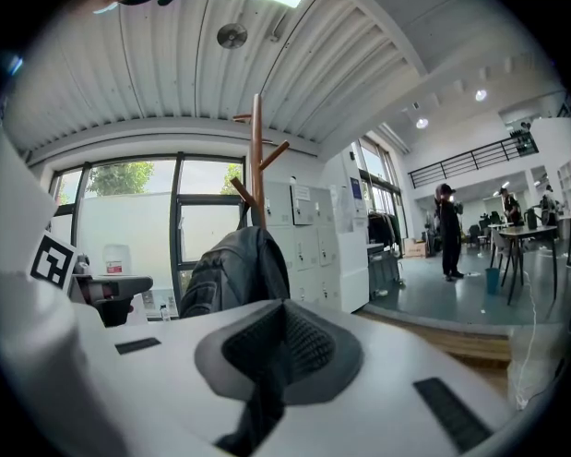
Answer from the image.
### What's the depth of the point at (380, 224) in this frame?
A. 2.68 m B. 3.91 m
A

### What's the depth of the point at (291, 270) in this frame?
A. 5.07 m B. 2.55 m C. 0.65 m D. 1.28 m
D

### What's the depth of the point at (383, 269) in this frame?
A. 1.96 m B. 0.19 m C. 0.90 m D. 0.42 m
A

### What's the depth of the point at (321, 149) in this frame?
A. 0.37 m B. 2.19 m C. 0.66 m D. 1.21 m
B

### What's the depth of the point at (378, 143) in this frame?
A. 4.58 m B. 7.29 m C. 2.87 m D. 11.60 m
A

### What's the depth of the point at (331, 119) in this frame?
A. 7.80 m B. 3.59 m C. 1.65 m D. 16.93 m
C

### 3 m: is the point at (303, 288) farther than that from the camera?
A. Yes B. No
B

